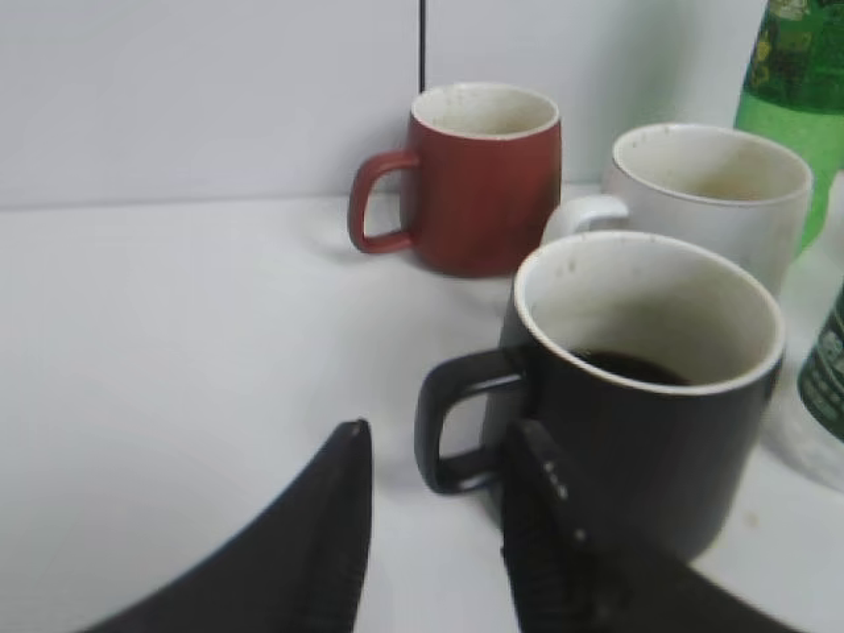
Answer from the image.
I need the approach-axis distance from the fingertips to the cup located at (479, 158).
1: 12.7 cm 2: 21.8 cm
2
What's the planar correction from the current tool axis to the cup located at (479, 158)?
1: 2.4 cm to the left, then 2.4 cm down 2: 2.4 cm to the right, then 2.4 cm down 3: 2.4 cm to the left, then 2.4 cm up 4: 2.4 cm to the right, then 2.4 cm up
4
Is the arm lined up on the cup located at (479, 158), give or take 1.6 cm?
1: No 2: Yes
1
